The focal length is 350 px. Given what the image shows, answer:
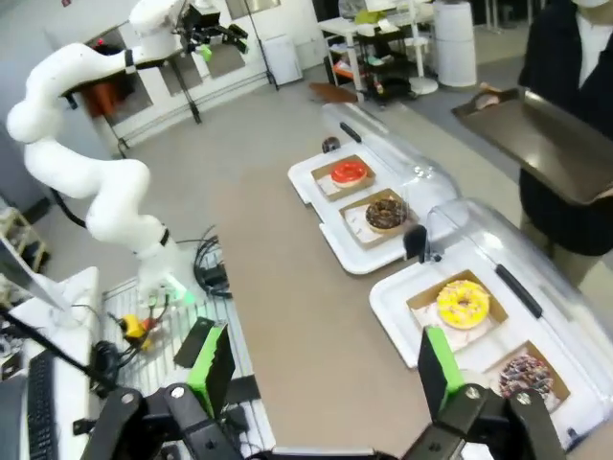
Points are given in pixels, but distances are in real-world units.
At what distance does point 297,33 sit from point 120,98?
229.3 cm

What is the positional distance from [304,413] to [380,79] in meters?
3.117

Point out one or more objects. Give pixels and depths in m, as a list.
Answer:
- yellow donut (462,302): 0.570 m

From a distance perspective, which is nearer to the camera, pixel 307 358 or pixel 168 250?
pixel 307 358

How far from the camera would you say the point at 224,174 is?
278.6 centimetres

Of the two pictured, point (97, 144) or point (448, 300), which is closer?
point (448, 300)

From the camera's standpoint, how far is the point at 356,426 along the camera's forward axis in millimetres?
498

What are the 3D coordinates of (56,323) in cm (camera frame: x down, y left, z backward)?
(29.0, 85.3, -93.2)

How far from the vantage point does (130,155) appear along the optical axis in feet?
12.215

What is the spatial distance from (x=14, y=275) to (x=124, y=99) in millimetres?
3498

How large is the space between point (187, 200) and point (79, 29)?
2.613m

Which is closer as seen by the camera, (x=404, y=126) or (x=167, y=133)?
(x=404, y=126)

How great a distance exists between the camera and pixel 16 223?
2.499 meters

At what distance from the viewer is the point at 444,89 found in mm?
2991

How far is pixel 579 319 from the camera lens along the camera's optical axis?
340mm

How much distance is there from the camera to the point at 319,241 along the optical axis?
31.57 inches

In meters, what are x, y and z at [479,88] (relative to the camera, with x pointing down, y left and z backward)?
(-1.435, -1.652, -2.838)

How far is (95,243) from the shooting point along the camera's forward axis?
2677 millimetres
